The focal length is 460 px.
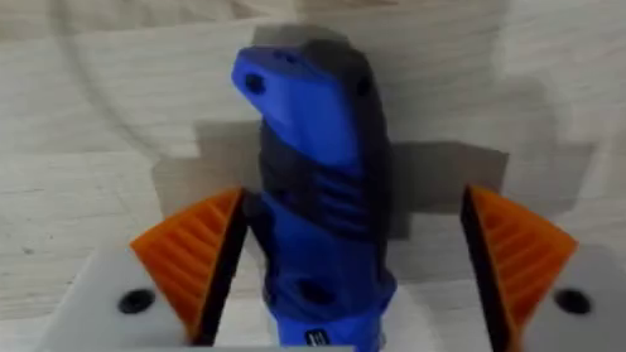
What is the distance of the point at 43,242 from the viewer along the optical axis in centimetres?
21.7

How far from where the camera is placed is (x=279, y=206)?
16.5cm

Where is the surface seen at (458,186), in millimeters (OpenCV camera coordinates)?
(64, 4, 199)

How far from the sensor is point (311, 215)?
16.2cm

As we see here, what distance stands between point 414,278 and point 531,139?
0.089 m

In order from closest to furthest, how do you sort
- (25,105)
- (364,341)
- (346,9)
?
(346,9) < (25,105) < (364,341)

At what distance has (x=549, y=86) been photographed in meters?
0.174

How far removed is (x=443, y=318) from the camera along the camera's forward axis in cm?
24.6

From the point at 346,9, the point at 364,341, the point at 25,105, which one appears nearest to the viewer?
the point at 346,9

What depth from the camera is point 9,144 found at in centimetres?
19.0

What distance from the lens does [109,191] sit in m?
0.202

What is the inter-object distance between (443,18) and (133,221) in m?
0.155

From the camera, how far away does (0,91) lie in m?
0.178

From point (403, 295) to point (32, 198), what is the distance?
17.7 centimetres

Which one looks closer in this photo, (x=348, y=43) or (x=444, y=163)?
(x=348, y=43)

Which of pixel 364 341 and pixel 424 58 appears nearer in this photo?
pixel 424 58

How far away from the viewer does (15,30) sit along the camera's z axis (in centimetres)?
16.6

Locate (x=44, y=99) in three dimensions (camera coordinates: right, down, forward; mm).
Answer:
(-100, -29, 179)

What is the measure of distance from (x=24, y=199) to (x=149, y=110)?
2.88 inches

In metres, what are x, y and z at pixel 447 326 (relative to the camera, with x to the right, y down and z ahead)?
(0.074, 0.083, 0.249)

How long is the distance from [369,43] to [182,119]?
0.254 feet

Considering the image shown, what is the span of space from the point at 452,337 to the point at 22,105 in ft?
0.765
